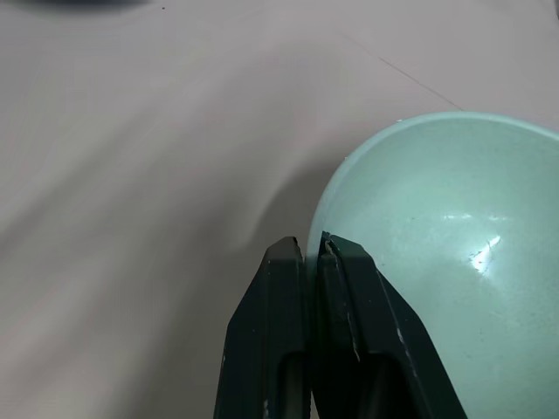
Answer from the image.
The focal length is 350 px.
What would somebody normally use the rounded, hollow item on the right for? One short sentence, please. It is normally used for holding or serving food.
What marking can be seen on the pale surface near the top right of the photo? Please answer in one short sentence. A thin, dark line runs diagonally across it.
Of pixel (354,335) and pixel (444,214), which has the smaller depth? Pixel (354,335)
Is pixel (256,277) more remote from the camera than the green bowl @ (445,236)? Nope
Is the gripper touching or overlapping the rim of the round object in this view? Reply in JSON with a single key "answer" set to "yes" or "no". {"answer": "yes"}
